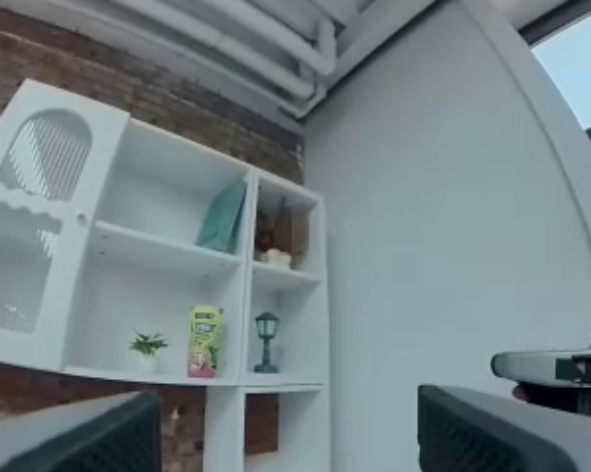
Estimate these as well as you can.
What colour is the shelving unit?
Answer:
The shelving unit is white.
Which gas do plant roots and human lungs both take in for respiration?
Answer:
Oxygen
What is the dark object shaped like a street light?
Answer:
It is a small decorative lamp post.
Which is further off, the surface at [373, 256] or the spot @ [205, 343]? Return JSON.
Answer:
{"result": "surface at [373, 256]"}
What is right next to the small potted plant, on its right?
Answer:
A green and pink carton
